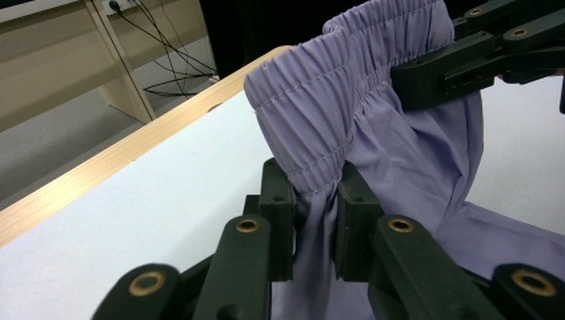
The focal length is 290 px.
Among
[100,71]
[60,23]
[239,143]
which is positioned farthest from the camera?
[100,71]

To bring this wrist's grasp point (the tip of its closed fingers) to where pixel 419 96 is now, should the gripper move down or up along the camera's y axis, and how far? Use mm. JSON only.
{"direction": "up", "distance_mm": 32}

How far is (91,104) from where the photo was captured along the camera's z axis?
2.029 meters

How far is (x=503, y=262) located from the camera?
7.77 inches

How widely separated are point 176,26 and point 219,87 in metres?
1.278

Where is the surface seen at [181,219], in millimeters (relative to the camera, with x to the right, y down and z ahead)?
(-95, 56, 273)

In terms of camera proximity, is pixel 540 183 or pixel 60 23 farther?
pixel 60 23

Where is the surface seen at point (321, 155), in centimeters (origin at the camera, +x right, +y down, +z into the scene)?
(1.2, -0.2, 8.7)

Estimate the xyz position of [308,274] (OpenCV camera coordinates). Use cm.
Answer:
(0.8, 3.5, 9.0)

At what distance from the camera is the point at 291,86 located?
81 millimetres

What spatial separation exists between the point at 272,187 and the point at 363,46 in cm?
6.3

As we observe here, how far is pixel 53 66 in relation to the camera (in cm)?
124.7

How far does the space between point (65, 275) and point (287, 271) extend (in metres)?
0.254

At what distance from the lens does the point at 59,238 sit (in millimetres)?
276

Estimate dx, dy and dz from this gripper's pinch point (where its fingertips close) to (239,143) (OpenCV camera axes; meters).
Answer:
(-0.061, -0.028, 0.237)

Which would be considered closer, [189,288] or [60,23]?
[189,288]

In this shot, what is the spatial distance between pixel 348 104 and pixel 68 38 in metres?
1.581

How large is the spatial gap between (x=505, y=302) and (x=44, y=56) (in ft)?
5.339

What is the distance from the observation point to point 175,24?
5.064 ft

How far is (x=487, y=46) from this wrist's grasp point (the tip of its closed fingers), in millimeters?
94

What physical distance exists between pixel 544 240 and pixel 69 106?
2.564m

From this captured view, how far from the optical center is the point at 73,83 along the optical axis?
4.368 feet

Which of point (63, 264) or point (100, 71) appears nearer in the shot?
point (63, 264)

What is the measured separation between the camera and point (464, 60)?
121mm

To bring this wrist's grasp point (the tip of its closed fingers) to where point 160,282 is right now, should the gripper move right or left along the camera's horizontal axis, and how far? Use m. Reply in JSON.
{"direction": "left", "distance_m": 0.034}

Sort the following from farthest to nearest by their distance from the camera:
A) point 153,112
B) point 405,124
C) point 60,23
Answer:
point 153,112
point 60,23
point 405,124

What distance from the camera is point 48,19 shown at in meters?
1.175
